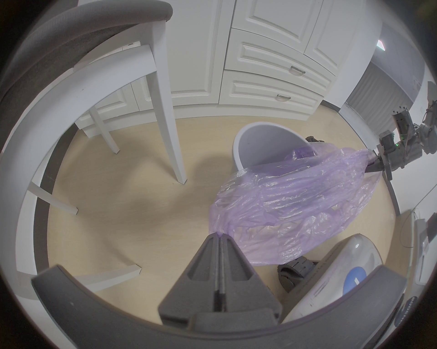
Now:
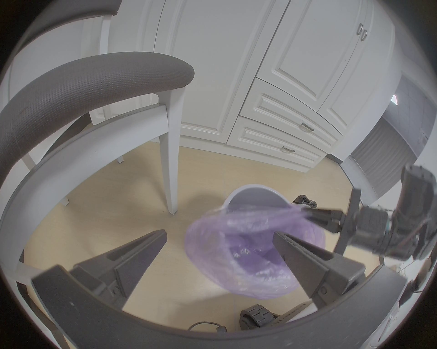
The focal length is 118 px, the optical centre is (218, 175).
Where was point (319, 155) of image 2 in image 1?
[316, 99]
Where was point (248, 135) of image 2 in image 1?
[239, 89]
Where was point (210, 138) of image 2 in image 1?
[201, 101]
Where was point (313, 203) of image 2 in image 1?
[322, 141]
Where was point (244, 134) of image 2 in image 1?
[235, 88]
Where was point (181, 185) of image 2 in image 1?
[184, 154]
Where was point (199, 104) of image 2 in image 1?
[180, 69]
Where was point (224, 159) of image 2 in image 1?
[220, 121]
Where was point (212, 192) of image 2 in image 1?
[218, 153]
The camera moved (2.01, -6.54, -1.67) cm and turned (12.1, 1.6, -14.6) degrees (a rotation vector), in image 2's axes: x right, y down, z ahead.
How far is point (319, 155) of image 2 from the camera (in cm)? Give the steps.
In image 1: (316, 99)
Lens distortion: too large to triangulate
Depth by eye ≈ 71.9 cm
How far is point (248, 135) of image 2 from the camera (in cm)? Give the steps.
In image 1: (239, 89)
Lens distortion: too large to triangulate
Depth by eye ≈ 60.3 cm
